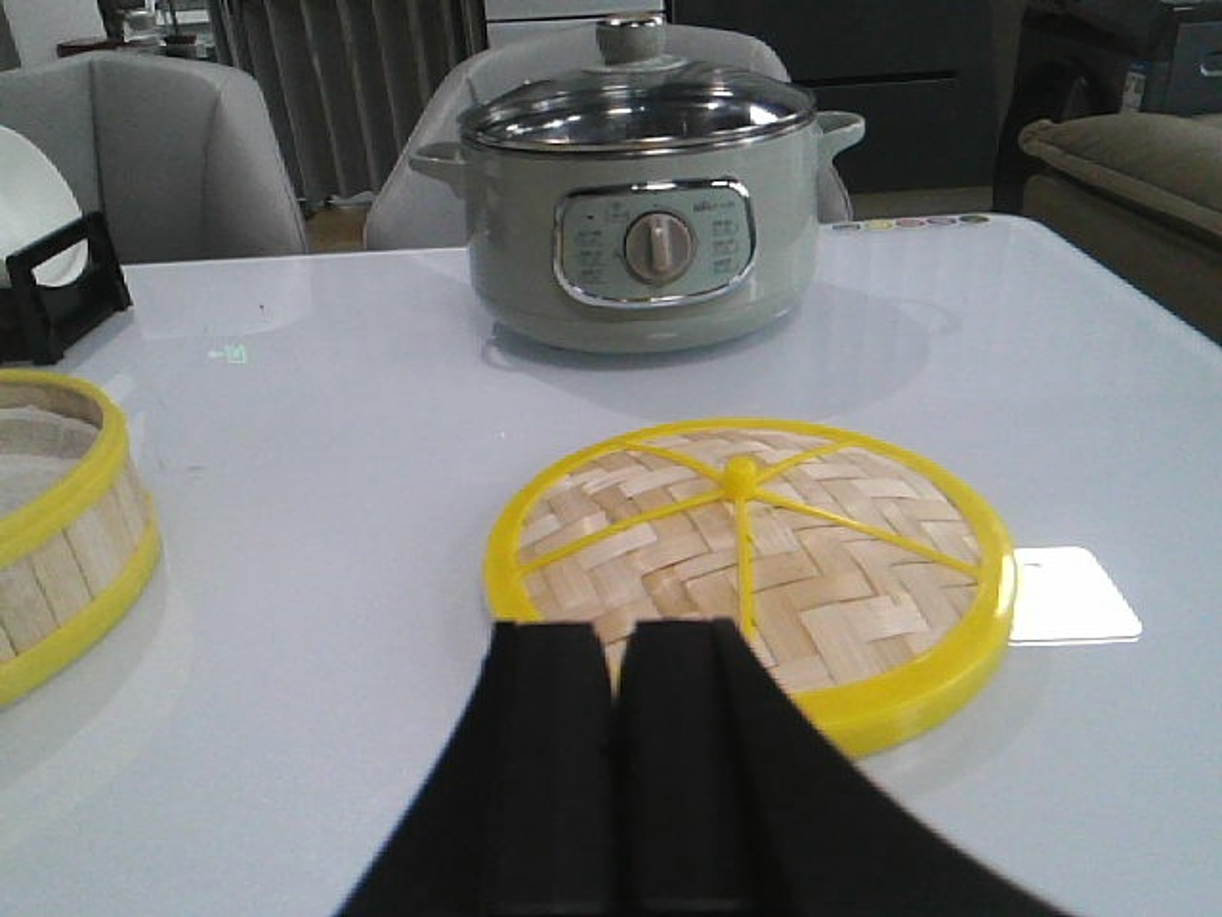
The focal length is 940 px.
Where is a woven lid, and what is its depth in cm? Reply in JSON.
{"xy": [860, 564], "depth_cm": 36.3}
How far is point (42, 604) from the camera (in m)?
0.374
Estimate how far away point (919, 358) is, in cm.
60.3
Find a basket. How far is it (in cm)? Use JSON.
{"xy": [79, 524], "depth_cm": 38.7}
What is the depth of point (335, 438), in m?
0.552
